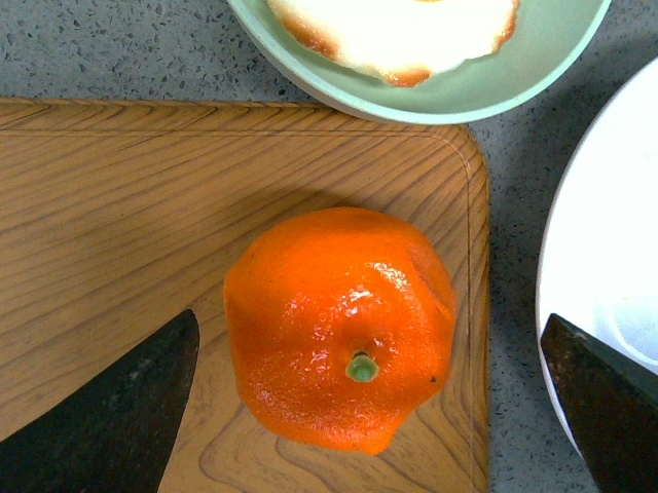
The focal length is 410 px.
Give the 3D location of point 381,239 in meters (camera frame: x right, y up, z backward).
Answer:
(0.015, 0.003, -0.112)

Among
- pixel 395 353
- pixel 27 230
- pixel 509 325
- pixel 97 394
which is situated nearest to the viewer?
pixel 97 394

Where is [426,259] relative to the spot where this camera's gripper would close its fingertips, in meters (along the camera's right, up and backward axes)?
(0.018, 0.016, -0.016)

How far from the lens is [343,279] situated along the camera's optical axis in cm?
10.6

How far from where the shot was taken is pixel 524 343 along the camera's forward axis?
195mm

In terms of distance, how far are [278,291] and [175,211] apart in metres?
0.063

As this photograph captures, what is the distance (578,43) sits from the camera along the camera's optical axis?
0.131m

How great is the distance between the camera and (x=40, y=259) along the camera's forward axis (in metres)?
0.139

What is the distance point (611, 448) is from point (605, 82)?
18.7 cm

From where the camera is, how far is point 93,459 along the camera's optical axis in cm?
6.3

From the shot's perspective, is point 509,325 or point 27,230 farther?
point 509,325

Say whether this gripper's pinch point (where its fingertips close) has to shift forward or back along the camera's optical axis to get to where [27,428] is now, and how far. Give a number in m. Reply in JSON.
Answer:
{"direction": "back", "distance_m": 0.039}

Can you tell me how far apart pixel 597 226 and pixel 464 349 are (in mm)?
78

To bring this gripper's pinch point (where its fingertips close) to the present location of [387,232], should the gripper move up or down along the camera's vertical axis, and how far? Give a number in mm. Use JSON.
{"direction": "up", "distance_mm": 24}

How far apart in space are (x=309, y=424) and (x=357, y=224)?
0.181 ft

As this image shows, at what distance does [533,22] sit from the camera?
5.88 inches

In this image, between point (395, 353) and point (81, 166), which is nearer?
point (395, 353)

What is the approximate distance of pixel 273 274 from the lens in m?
0.109

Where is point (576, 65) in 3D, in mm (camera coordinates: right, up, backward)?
(118, 90, -194)

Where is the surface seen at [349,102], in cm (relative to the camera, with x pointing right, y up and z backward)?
(0.6, 4.2, -11.3)

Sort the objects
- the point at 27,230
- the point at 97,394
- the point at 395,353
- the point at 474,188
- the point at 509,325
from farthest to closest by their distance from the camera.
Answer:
the point at 509,325
the point at 474,188
the point at 27,230
the point at 395,353
the point at 97,394

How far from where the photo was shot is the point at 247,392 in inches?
4.24

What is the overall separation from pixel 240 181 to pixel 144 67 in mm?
57

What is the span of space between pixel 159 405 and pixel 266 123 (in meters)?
0.106

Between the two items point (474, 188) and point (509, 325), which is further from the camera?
point (509, 325)

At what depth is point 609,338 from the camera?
184 millimetres

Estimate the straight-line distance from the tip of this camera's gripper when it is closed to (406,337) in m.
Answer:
0.012
